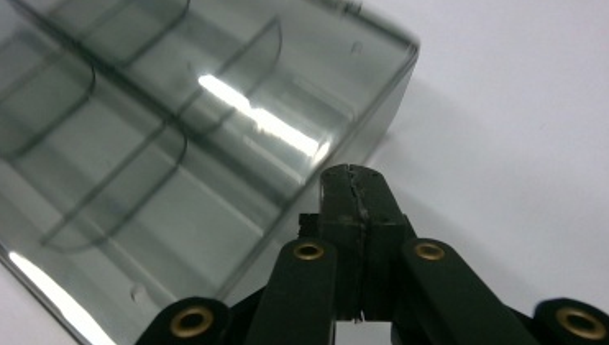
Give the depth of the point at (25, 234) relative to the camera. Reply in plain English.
Relative to the camera, the point at (25, 234) sits at a depth of 14.3 centimetres.
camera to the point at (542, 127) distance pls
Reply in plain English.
Seen from the camera, the point at (542, 127) lies at a depth of 15.3 centimetres.
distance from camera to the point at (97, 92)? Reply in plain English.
The camera is separated from the point at (97, 92) by 16.7 centimetres.
